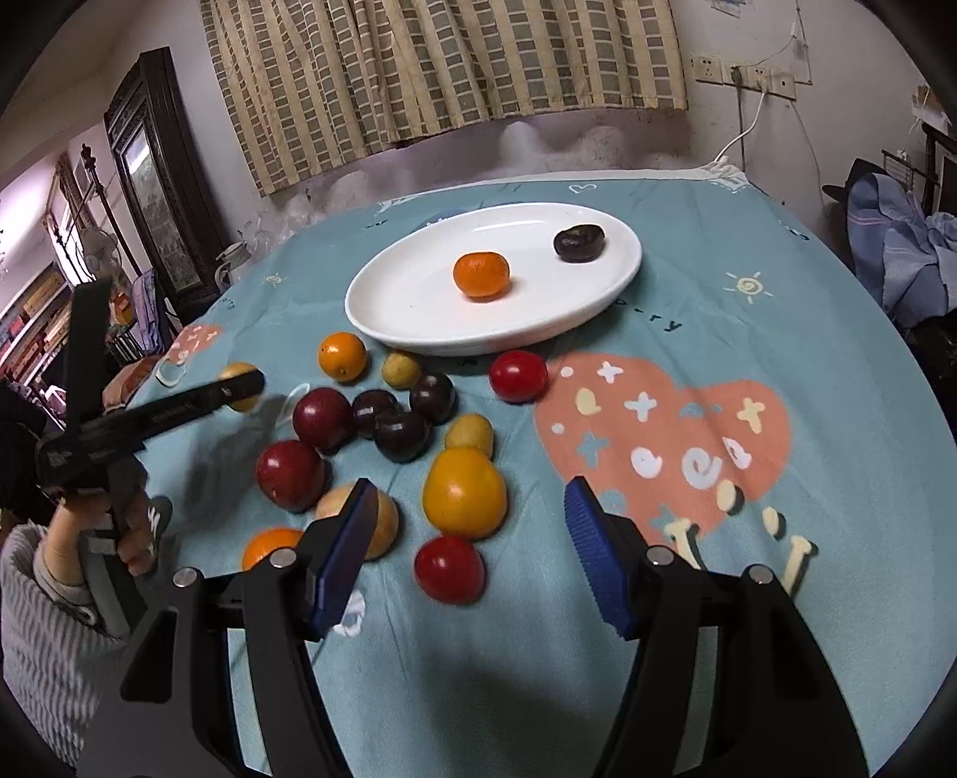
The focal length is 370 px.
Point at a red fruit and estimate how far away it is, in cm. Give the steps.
Position in the image: (520, 374)
Opposite edges: (488, 377), (547, 377)
Span in pixels = 547 - 488 = 59 px
Actual span ≈ 3.3 cm
Depth = focal length * actual span / span in pixels = 370 * 3.3 / 59 = 20.7 cm
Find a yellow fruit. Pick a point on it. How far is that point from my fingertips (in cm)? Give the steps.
Where the fingertips would meet: pixel (477, 492), depth ≈ 12.9 cm
Yellow fruit: pixel (463, 495), depth ≈ 14.7 cm
Forward = object depth - fingertip depth = 14.7 - 12.9 = 1.8 cm
Right of the fingertips ≈ -0.5 cm
Down from the fingertips ≈ 0.7 cm
Straight-line distance = sqrt(forward^2 + right^2 + down^2) = sqrt(1.8^2 + (-0.5)^2 + 0.7^2) = 2.0 cm
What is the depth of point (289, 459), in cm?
18.3
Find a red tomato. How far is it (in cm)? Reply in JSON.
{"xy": [450, 568], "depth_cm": 13.2}
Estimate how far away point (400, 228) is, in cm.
49.1
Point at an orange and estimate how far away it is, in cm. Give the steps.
Position in the image: (479, 274)
Opposite edges: (453, 275), (509, 275)
Span in pixels = 509 - 453 = 56 px
Actual span ≈ 4.4 cm
Depth = focal length * actual span / span in pixels = 370 * 4.4 / 56 = 29.1 cm
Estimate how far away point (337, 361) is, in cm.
25.3
